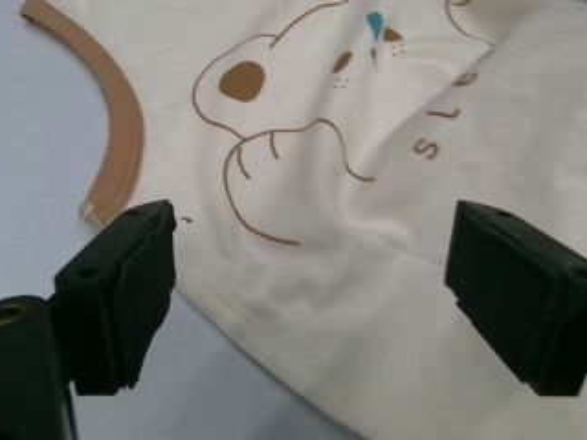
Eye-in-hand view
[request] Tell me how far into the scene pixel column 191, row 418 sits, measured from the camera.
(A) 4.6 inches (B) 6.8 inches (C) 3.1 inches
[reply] A
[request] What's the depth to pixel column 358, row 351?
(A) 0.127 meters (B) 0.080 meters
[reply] A
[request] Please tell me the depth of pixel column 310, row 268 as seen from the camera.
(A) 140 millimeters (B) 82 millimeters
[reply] A
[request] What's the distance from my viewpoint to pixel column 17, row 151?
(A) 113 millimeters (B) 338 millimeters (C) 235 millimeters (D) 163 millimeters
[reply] D
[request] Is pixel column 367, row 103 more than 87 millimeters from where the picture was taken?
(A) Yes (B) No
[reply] A
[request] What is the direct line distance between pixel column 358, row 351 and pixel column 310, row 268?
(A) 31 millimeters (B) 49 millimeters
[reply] A
